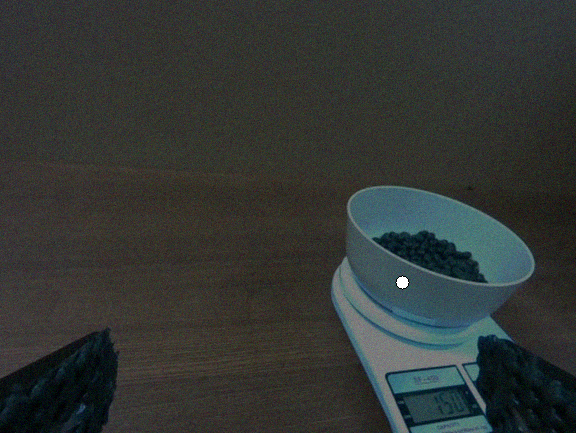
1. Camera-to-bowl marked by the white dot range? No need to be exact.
It's roughly 0.30 m from the lens.
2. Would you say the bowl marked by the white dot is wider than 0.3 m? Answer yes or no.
No.
